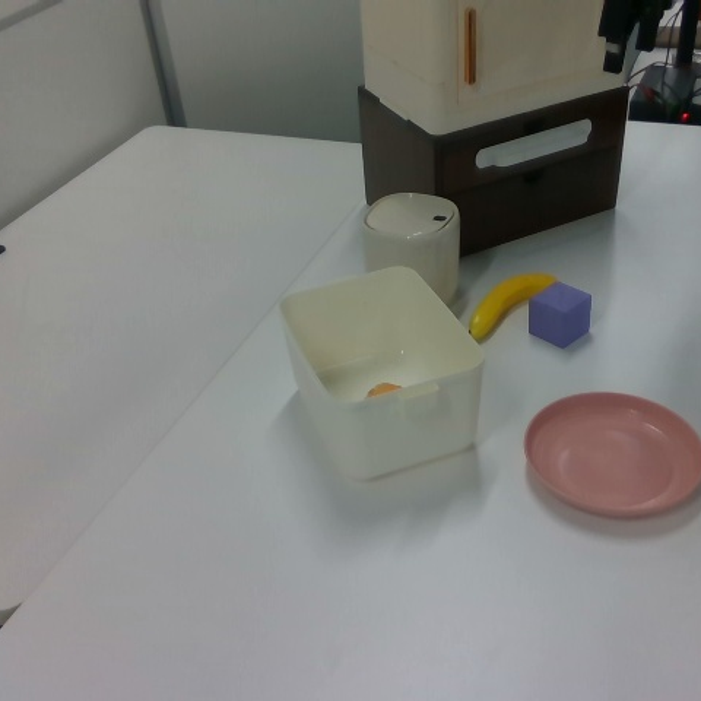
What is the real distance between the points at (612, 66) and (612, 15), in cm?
6.3
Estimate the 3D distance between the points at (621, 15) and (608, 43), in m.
0.04
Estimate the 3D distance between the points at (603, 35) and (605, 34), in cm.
0.2
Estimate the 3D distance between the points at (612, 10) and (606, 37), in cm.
2.8
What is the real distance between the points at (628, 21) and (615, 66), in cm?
5.0
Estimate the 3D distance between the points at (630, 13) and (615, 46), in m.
0.04
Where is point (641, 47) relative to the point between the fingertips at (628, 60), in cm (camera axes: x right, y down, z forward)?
2.4, -2.5, 2.6
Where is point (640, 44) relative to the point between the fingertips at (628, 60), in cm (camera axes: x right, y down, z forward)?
2.2, -2.8, 2.6
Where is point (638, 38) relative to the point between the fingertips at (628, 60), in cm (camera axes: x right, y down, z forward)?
1.9, -3.4, 2.3
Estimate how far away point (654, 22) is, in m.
1.08
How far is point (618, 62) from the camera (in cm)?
103.0
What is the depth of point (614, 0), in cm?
97.7
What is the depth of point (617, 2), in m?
0.98
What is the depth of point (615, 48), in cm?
101.6
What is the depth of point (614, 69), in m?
1.03
